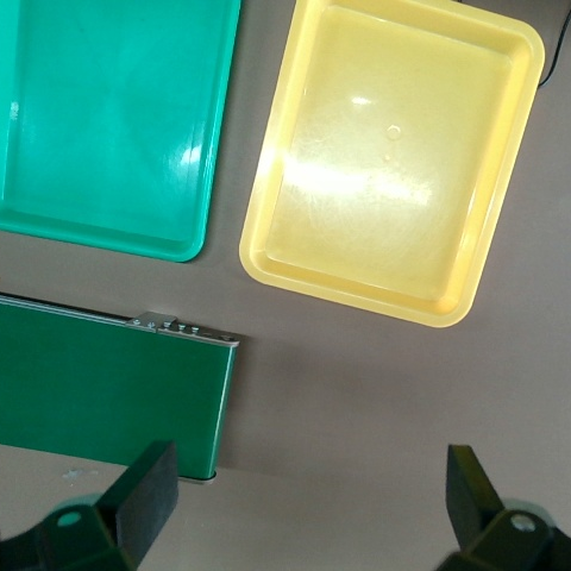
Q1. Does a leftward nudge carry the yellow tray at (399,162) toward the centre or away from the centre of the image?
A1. Toward the centre

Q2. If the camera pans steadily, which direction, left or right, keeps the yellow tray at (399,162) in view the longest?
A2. Right

